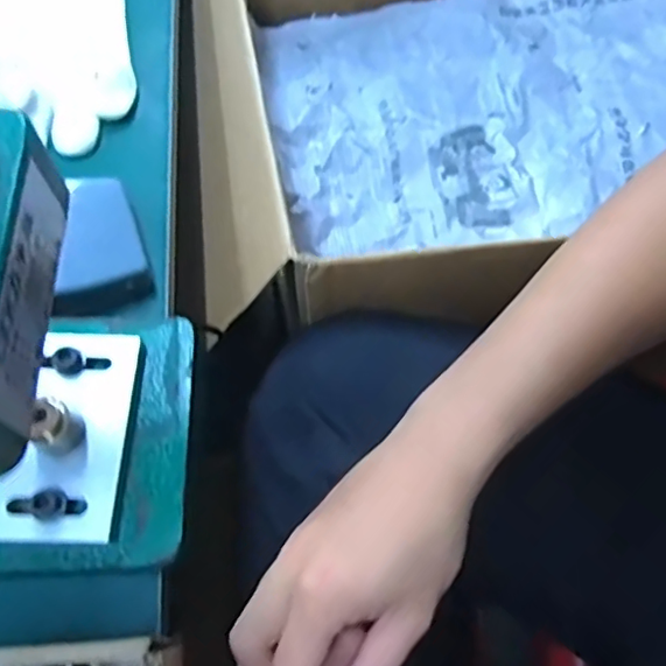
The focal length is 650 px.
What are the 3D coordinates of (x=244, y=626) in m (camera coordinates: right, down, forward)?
(-0.042, 0.140, 0.316)

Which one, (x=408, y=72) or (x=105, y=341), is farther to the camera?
(x=408, y=72)

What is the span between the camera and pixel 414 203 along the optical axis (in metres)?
0.59

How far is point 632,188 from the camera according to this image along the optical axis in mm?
333

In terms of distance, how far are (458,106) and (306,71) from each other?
155 millimetres

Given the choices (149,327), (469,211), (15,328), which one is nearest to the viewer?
(15,328)

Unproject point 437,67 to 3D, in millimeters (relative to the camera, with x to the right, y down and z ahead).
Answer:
(106, -267, 650)

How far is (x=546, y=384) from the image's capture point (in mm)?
315

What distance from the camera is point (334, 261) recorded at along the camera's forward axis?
15.49 inches

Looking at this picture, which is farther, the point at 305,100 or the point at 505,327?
the point at 305,100

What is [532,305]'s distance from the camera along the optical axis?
32.9 centimetres

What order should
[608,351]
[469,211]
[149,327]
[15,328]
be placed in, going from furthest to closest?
[469,211] > [149,327] > [608,351] > [15,328]

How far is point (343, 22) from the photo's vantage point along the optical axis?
0.68 m

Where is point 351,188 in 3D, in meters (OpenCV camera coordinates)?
(0.018, -0.134, 0.604)

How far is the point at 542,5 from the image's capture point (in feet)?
2.25

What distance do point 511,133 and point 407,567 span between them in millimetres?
469

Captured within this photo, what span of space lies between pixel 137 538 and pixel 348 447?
0.12 metres

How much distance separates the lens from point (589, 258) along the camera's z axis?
328mm

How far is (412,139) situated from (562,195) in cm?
15.0

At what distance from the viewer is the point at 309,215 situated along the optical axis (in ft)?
1.90

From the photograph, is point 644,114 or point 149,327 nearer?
point 149,327

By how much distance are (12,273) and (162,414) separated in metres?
0.17

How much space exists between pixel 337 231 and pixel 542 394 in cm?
31.6
